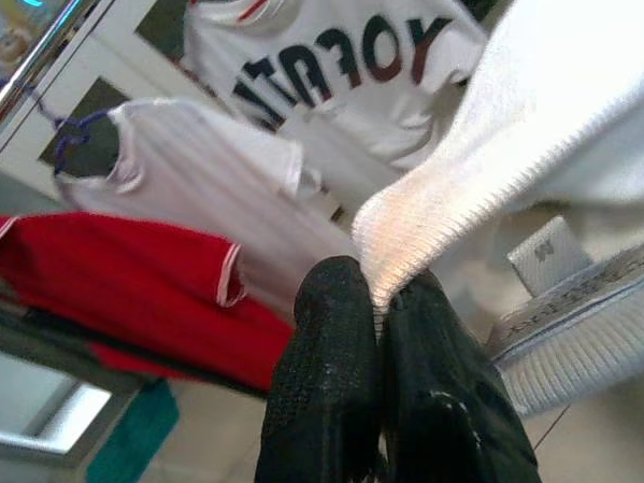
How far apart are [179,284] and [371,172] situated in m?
0.411

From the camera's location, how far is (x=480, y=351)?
6.6 centimetres

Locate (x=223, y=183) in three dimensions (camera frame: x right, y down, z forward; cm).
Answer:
(-13.3, -7.7, 59.6)

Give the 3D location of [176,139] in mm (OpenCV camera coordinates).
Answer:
(-178, -125, 545)

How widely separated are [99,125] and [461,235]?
57.5 cm

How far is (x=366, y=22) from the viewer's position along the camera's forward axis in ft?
1.995

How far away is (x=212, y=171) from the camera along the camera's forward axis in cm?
58.0

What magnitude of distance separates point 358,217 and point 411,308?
29 mm

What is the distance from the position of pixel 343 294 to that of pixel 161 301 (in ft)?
1.928

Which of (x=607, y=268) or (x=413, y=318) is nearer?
(x=413, y=318)

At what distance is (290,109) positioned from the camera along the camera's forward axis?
0.741 m

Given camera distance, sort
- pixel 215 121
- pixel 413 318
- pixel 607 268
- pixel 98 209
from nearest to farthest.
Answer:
pixel 413 318
pixel 607 268
pixel 215 121
pixel 98 209

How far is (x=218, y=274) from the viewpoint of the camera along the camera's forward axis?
57.4cm

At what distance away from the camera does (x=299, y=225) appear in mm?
647

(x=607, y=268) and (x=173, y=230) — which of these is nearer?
(x=607, y=268)

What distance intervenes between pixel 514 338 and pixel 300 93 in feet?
2.244

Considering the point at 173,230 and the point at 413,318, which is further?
the point at 173,230

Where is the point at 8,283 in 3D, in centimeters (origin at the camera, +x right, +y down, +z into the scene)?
(-42.2, 5.7, 60.1)

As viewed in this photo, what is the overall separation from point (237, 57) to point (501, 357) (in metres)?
0.684

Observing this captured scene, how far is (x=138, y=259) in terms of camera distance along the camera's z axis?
1.828 feet

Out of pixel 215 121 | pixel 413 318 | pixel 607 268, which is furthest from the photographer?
pixel 215 121

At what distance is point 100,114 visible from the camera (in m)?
0.532

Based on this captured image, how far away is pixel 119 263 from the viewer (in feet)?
1.840
